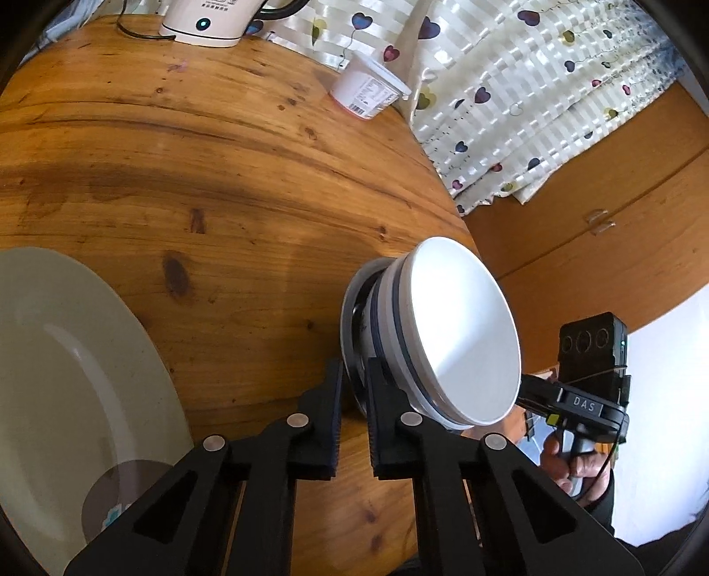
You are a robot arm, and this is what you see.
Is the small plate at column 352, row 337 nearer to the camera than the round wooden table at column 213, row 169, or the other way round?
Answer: The small plate sits closer.
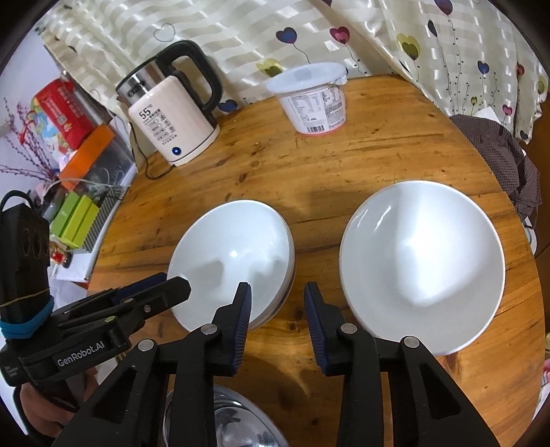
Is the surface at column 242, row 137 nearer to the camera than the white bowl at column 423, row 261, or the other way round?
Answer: The white bowl at column 423, row 261 sits closer.
